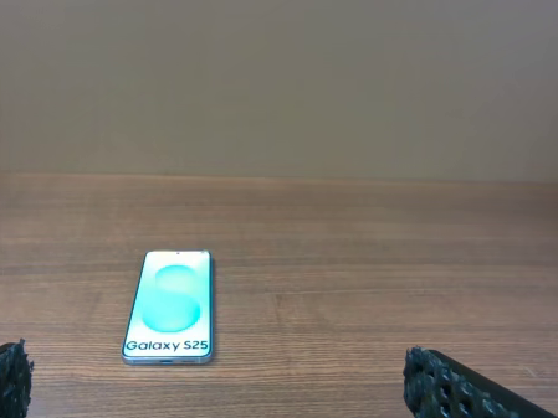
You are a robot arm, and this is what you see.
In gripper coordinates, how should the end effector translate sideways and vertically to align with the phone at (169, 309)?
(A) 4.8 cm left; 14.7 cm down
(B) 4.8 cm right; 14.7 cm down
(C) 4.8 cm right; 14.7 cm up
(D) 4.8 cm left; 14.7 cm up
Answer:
A
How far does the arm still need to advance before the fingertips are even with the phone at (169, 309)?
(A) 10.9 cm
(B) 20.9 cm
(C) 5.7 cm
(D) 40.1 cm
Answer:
B
